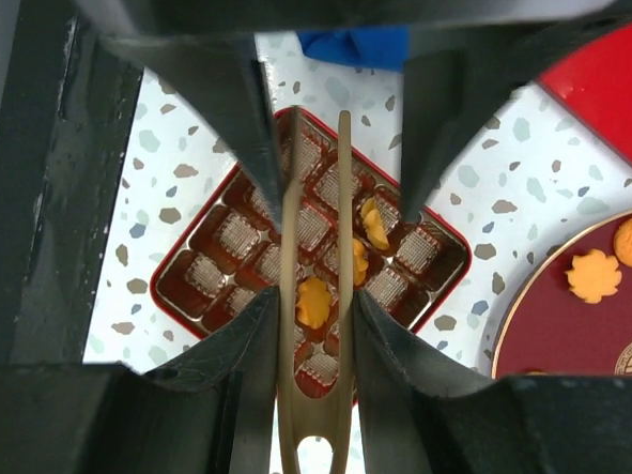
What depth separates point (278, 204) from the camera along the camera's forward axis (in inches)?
6.04

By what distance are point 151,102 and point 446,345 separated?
0.331 meters

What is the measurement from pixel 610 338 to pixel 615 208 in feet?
0.371

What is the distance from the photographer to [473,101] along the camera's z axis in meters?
0.113

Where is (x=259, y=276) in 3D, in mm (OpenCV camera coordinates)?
(-49, 34, 363)

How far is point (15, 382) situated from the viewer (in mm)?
34

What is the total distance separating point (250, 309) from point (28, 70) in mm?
366

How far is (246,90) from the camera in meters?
0.101

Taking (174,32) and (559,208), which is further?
(559,208)

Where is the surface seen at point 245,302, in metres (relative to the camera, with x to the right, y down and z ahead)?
(-0.061, 0.057, 0.365)

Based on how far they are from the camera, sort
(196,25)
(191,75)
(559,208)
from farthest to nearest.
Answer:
(559,208) > (191,75) > (196,25)

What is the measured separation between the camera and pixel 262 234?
1.178 feet

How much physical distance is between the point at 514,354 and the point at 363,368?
1.101 feet

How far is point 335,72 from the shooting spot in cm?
35.3

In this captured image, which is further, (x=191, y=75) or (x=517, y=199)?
(x=517, y=199)

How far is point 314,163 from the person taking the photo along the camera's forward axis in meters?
0.354

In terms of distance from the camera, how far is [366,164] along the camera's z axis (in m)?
0.305

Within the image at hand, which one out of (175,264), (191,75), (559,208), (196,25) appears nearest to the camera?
(196,25)

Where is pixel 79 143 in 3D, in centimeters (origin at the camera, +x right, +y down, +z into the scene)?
(-20.4, -8.0, 36.2)

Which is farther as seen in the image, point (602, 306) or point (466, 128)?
point (602, 306)

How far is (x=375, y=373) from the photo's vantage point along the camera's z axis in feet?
0.252

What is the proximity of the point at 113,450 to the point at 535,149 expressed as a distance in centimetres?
38.9

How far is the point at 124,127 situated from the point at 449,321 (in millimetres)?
328
